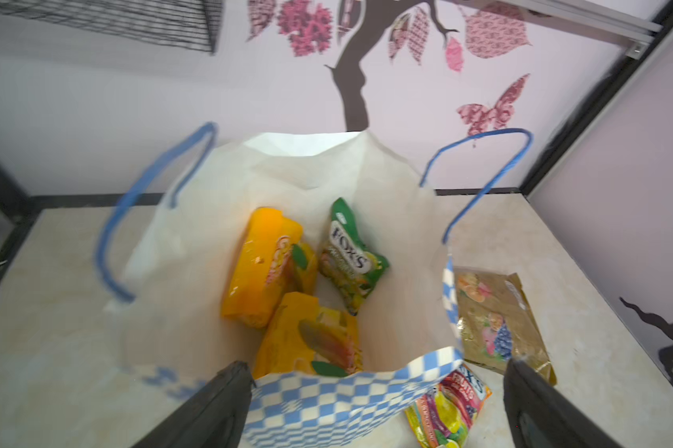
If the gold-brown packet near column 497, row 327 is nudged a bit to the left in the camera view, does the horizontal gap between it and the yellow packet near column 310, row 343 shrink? yes
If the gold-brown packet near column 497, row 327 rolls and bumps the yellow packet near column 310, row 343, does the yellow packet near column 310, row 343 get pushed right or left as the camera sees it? left
